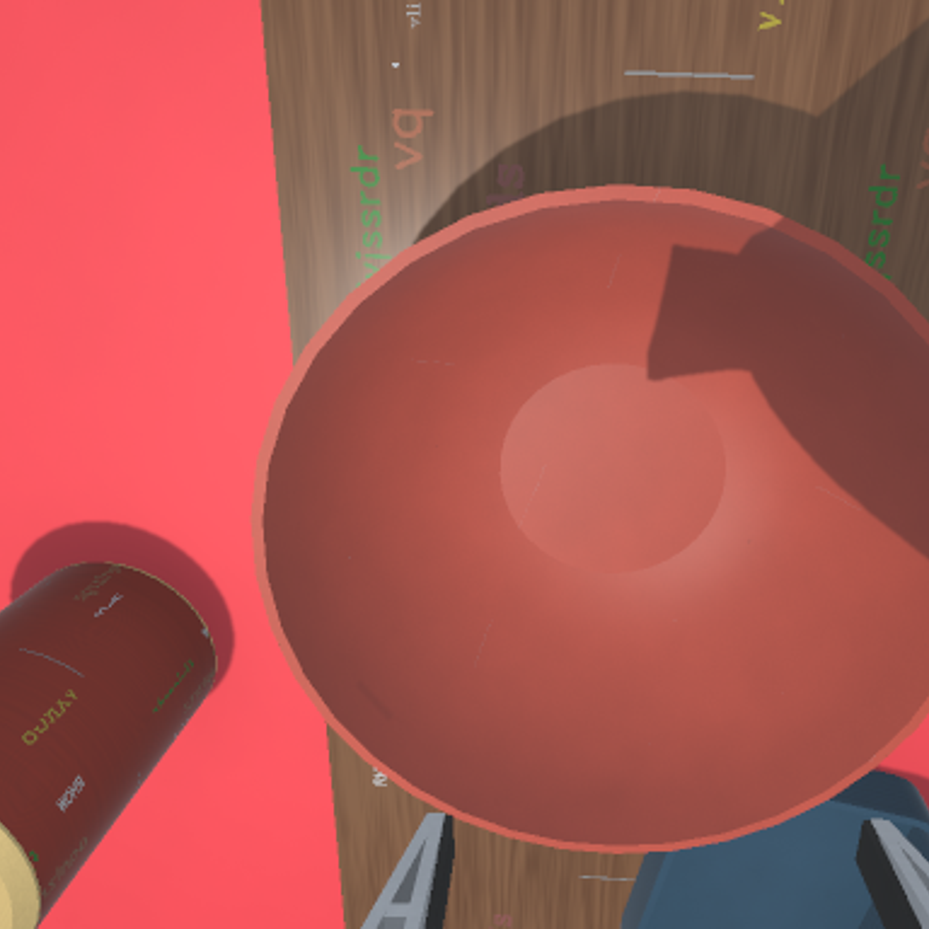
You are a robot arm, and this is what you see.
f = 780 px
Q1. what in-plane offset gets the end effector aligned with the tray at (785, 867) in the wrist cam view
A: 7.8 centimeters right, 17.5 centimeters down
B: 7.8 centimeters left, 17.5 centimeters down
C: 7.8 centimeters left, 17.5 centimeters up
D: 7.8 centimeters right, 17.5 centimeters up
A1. A

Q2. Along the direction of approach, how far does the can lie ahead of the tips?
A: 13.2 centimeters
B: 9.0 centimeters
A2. B

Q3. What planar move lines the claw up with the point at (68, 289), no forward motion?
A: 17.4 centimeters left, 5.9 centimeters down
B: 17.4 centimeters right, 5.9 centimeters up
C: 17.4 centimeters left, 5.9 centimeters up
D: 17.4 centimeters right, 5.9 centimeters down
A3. C

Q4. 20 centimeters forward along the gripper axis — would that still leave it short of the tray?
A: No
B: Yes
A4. A

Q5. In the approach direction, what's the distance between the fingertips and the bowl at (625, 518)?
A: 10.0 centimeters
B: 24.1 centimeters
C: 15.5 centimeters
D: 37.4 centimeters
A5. C

